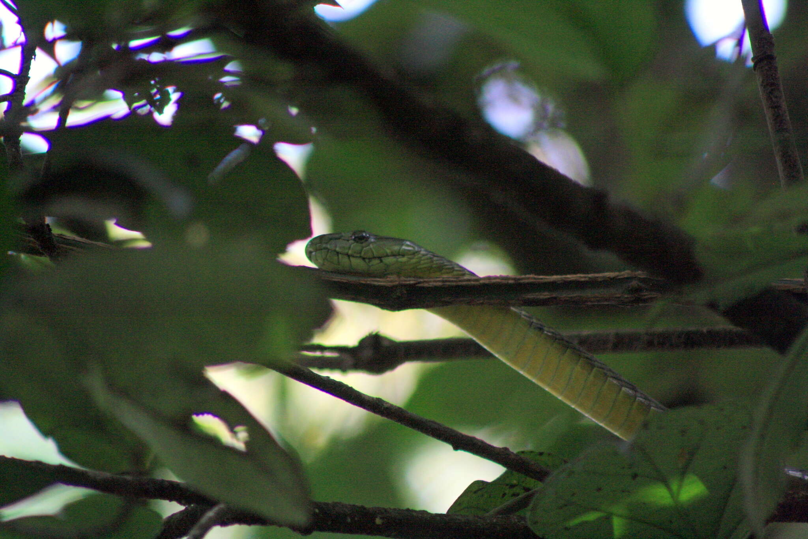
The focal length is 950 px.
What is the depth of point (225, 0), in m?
0.193
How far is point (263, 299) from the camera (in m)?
0.169
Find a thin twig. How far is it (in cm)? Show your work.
Location: (458, 346)
Edges: (300, 356), (755, 337)
Size in the image = sqrt((755 - 300)**2 + (356 - 337)**2) = 455 px
True size ~ 17.1 cm
Depth = focal length * true size / size in the image = 950 * 17.1 / 455 = 35.7 cm
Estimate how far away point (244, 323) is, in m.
0.169
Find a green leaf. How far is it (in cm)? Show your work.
Location: (184, 176)
Edges: (46, 135), (308, 207)
Size in the image = sqrt((308 - 46)**2 + (207 - 135)**2) = 272 px
True size ~ 6.0 cm
Depth = focal length * true size / size in the image = 950 * 6.0 / 272 = 21.0 cm
